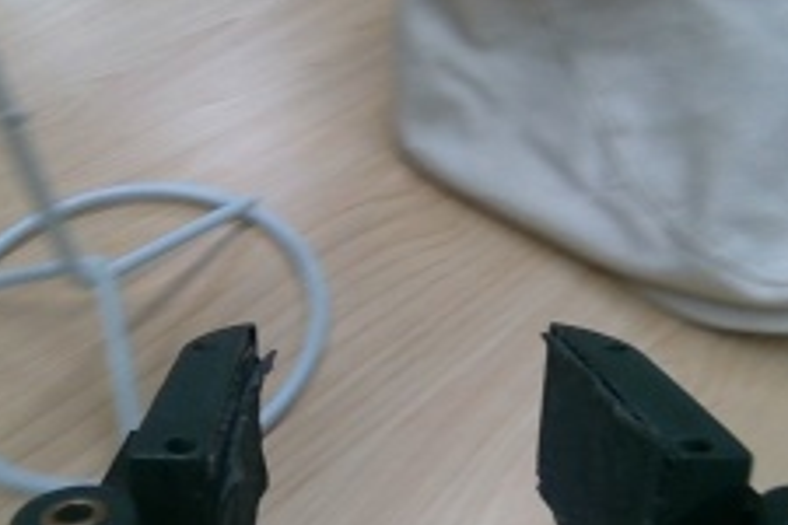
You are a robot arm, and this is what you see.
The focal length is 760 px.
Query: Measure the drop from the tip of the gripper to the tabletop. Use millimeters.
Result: roughly 111 millimeters
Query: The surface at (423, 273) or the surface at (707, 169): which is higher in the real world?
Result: the surface at (707, 169)
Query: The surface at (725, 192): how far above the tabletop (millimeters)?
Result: roughly 31 millimeters
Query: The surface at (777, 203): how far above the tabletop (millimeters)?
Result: roughly 30 millimeters
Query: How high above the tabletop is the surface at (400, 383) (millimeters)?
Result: roughly 0 millimeters
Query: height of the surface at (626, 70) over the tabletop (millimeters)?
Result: roughly 45 millimeters
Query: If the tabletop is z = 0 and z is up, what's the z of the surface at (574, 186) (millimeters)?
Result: roughly 19 millimeters
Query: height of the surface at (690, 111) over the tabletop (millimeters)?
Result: roughly 41 millimeters
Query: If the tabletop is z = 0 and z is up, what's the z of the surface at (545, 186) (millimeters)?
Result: roughly 16 millimeters
